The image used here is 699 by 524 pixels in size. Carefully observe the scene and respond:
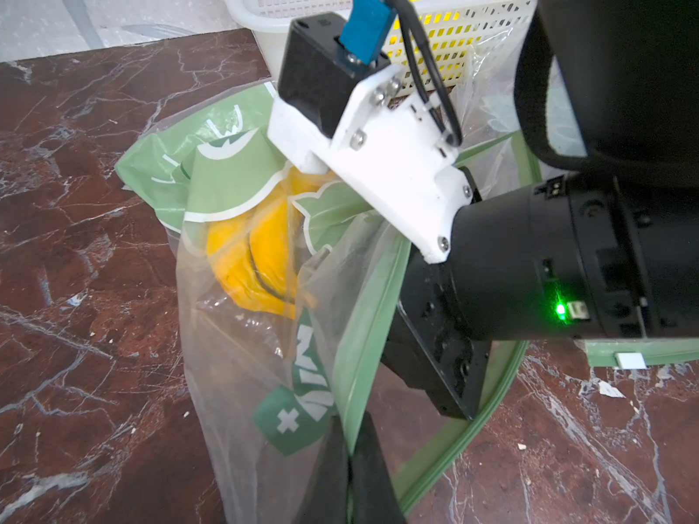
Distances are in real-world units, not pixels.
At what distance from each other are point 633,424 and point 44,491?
1.179 ft

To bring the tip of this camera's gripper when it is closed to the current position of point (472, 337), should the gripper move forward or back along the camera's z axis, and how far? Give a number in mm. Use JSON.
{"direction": "forward", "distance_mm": 22}

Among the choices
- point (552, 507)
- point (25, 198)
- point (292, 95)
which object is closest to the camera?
point (292, 95)

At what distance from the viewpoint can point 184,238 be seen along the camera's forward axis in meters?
0.205

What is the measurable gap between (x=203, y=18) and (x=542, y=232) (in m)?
0.551

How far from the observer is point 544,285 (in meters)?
0.093

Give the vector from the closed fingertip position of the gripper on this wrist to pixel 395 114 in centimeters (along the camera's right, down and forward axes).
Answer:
(1.7, -10.2, 1.6)

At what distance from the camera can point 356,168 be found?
0.105 meters

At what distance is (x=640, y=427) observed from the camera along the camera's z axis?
0.193 meters

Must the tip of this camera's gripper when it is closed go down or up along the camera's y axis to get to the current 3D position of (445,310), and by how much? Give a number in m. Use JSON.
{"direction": "up", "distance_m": 0.032}

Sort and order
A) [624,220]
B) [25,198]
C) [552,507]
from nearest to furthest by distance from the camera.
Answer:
[624,220] → [552,507] → [25,198]

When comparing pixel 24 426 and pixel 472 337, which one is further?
pixel 24 426

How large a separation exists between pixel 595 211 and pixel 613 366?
0.598 ft

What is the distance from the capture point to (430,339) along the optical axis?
10.7 cm

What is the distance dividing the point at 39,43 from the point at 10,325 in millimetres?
402

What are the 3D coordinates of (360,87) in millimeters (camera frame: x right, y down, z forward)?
(4, -53, 95)

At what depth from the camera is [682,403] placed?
0.201 meters

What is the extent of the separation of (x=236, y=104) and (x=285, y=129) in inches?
5.44

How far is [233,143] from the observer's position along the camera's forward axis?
0.642ft

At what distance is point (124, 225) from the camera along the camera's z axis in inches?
10.00

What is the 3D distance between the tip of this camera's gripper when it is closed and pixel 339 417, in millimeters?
8

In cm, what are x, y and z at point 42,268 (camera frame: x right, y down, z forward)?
(-24.1, 0.5, 23.2)

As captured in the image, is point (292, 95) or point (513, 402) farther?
point (513, 402)

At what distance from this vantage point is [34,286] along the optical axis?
224 mm

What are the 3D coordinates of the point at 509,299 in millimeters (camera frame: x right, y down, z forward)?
(54, 12, 100)

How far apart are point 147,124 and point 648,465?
1.640 ft

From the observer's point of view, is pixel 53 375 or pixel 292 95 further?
pixel 53 375
